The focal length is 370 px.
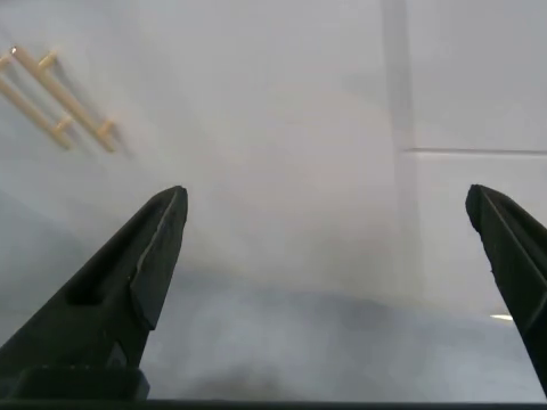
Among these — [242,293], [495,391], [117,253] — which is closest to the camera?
[117,253]

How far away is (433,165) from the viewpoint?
0.328 meters

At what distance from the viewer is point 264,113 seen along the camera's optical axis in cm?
34.6

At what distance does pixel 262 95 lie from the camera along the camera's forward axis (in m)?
0.328

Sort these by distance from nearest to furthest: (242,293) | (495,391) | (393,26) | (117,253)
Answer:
(117,253)
(393,26)
(495,391)
(242,293)

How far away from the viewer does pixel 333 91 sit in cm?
29.8

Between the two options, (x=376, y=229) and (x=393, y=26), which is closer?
(x=393, y=26)

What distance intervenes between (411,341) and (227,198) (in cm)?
48.9

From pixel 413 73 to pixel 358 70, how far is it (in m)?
0.040

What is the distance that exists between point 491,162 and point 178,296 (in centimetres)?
87.1

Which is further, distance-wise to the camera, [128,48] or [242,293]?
[242,293]

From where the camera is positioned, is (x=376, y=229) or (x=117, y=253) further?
(x=376, y=229)

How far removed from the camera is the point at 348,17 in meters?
0.244

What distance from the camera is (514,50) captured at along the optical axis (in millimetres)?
223

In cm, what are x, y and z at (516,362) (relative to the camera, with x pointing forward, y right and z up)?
(64.6, 44.5, -28.9)

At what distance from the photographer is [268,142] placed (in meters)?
0.379

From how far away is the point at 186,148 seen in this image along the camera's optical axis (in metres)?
0.438

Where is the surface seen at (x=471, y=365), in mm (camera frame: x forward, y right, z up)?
(668, 369, -300)

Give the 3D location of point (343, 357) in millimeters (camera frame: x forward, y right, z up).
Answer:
(755, 145, -312)

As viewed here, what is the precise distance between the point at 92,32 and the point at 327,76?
0.689 feet

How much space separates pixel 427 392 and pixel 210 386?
45.9 centimetres

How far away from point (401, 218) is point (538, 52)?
22.1 centimetres

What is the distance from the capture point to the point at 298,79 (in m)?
0.301
